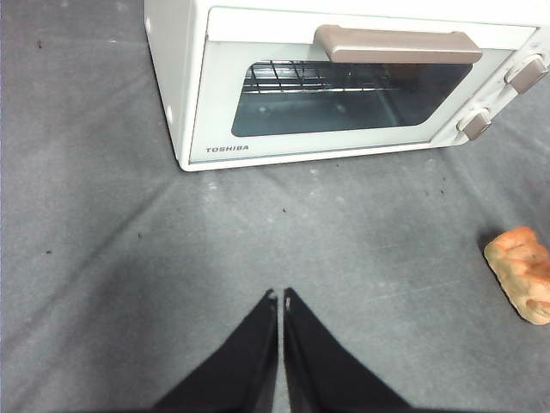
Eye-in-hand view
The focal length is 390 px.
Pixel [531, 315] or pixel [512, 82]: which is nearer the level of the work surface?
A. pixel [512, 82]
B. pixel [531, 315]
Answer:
B.
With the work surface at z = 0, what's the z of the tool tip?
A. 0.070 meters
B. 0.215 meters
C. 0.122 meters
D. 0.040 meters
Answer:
B.
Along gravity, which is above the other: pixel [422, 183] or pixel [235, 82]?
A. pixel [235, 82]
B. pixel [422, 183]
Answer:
A.
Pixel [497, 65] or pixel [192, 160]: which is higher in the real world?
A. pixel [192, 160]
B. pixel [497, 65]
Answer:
B.
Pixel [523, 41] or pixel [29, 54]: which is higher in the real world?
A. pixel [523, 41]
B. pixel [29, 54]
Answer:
A.
